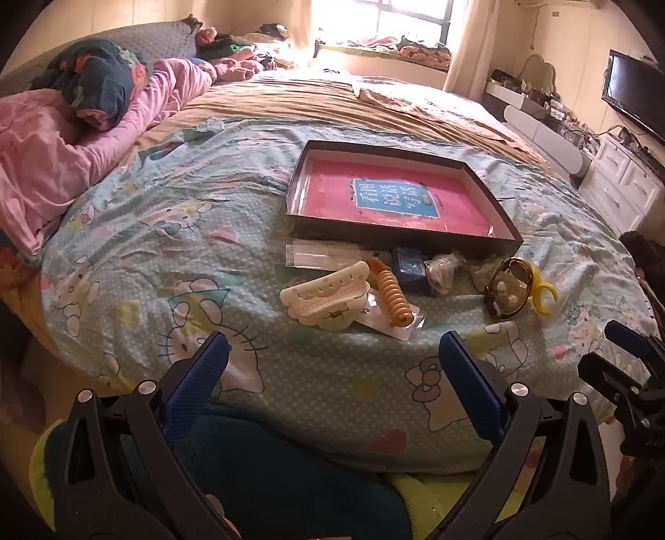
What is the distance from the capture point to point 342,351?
19.4cm

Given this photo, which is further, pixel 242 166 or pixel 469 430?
pixel 242 166

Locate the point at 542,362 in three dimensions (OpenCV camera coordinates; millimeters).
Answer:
(225, 105, 189)

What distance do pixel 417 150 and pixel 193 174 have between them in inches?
18.45

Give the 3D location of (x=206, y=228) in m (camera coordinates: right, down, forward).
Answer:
(-0.150, -0.043, 0.279)

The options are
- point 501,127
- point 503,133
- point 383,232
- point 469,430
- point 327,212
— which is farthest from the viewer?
point 501,127

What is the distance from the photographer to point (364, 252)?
27.8 cm

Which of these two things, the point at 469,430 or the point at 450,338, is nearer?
the point at 450,338

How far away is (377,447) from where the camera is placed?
6.91 inches

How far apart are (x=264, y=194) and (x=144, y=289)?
203 mm

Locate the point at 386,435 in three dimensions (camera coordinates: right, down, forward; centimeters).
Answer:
(4.6, 14.4, 17.7)

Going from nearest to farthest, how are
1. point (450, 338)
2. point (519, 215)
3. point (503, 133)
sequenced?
point (450, 338), point (519, 215), point (503, 133)

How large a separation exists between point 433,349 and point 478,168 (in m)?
0.49

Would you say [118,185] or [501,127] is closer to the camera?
[118,185]

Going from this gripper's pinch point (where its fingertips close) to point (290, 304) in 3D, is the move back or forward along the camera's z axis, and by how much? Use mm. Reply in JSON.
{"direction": "forward", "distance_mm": 70}

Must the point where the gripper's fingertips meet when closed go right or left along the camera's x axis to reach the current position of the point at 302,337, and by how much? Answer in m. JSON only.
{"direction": "left", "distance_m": 0.023}

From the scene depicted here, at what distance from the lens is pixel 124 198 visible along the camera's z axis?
319mm

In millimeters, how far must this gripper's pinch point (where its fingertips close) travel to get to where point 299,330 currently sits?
76

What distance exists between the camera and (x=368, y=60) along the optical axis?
6.916 ft

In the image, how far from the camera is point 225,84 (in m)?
1.08

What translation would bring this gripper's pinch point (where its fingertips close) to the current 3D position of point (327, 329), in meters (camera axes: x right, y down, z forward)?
(-0.004, 0.018, 0.075)

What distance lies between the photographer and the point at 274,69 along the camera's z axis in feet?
5.34

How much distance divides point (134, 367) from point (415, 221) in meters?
0.37

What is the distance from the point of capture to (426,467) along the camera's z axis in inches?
7.07

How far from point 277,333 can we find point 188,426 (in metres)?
0.13

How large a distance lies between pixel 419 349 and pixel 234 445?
0.537 ft

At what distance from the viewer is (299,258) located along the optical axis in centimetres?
24.0
